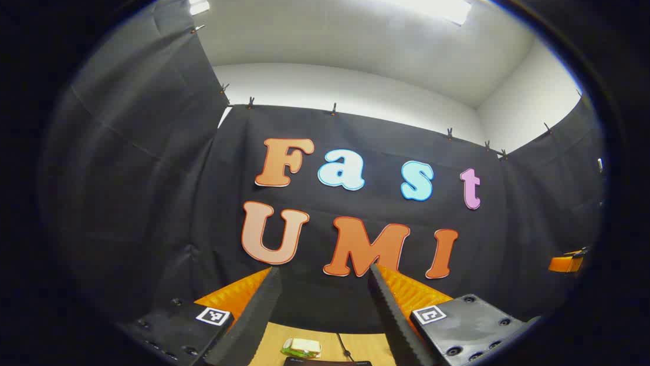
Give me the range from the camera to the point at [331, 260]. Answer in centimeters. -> 73.9cm.
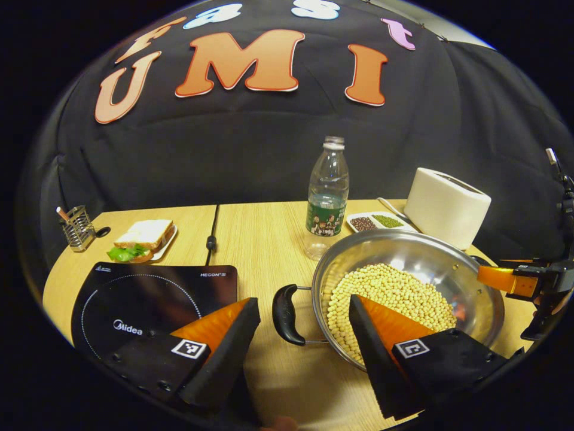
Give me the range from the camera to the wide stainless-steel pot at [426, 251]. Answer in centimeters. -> 25.5cm.
